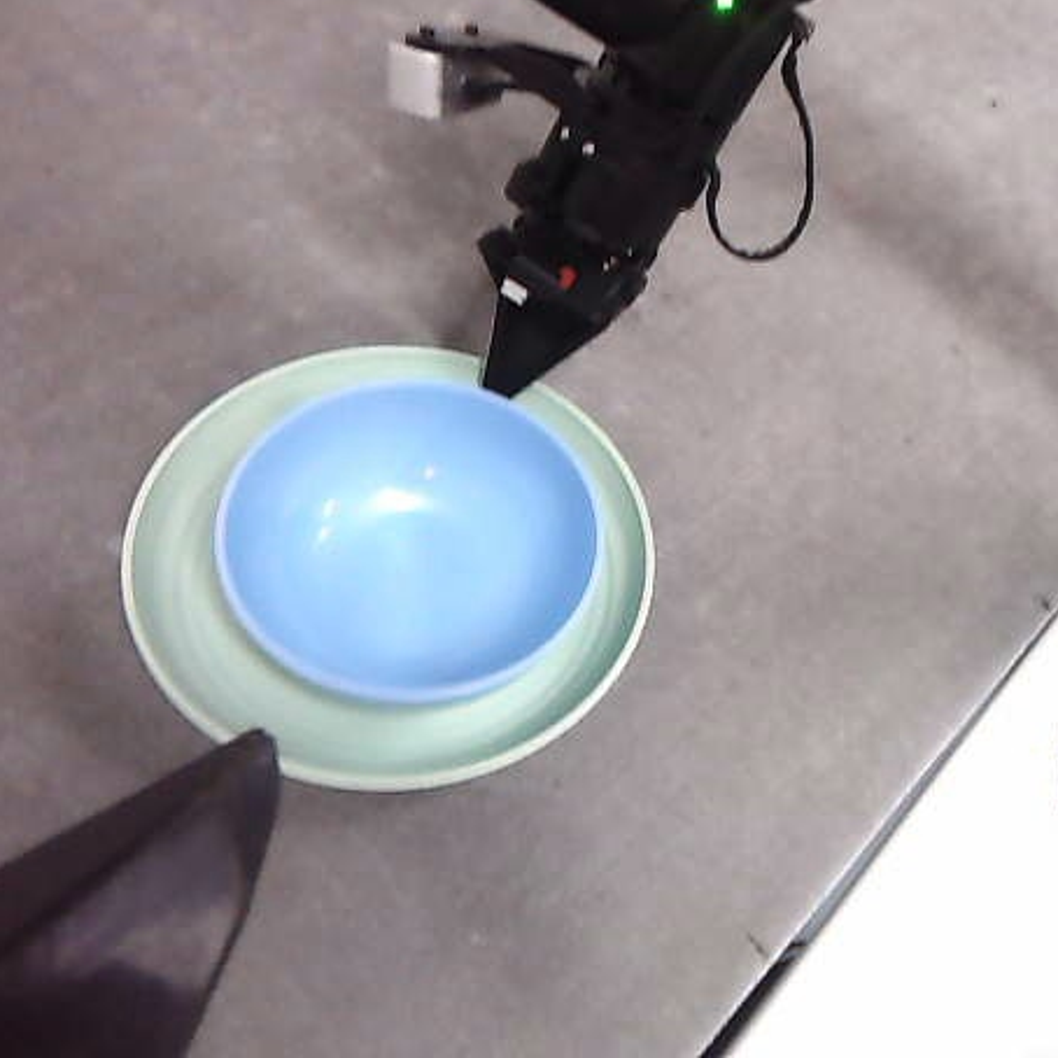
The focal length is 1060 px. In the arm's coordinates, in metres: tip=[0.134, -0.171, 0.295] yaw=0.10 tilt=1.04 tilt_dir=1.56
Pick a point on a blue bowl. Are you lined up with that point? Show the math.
Blue bowl: pixel (406, 544)
Where the gripper would land if it went straight down: below the image
Error right in the image ≈ -0.065 m
Error up in the image ≈ 0.202 m
Image right, in the arm's axes = (cos(yaw), sin(yaw)) = (cos(0.10), sin(0.10)) = (0.995, 0.100)
Image up, in the arm's axes = (-sin(yaw), cos(yaw)) = (-0.100, 0.995)
Move = error right · image right + error up · image up = -0.065 · (0.995, 0.100) + 0.202 · (-0.100, 0.995) = (-0.085, 0.194) m
Goal = tip + move = (0.134, -0.171) + (-0.085, 0.194) = (0.049, 0.023) m
Length of the move = √((-0.085)² + 0.194²) = 0.212 m
Lined up (within 0.02 m)? 0.212 ≥ 0.02, so no
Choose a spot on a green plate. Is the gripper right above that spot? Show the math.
Green plate: pixel (348, 744)
Where the gripper would land if it went straight down: below the image
Error right in the image ≈ -0.071 m
Error up in the image ≈ 0.111 m
Image right, in the arm's axes = (cos(yaw), sin(yaw)) = (cos(0.10), sin(0.10)) = (0.995, 0.100)
Image up, in the arm's axes = (-sin(yaw), cos(yaw)) = (-0.100, 0.995)
Move = error right · image right + error up · image up = -0.071 · (0.995, 0.100) + 0.111 · (-0.100, 0.995) = (-0.082, 0.103) m
Goal = tip + move = (0.134, -0.171) + (-0.082, 0.103) = (0.052, -0.068) m
Length of the move = √((-0.082)² + 0.103²) = 0.132 m
Lined up (within 0.02 m)? 0.132 ≥ 0.02, so no
